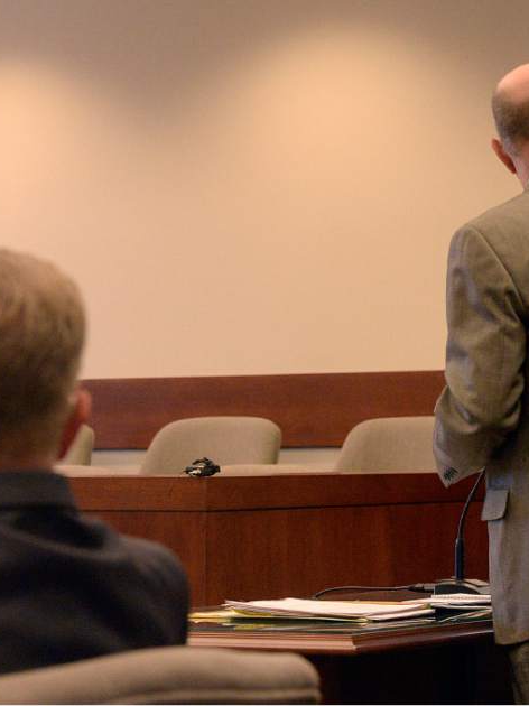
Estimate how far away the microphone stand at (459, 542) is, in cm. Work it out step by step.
Endpoints: (482, 474), (441, 594)
Actual span ≈ 22.6 cm
Span in the image = √((482 - 441)² + (594 - 474)²) = 127 px
Focal length ≈ 2780 px
Depth = focal length · actual span / span in the image = 2780 · 22.6 / 127 = 494.7 cm
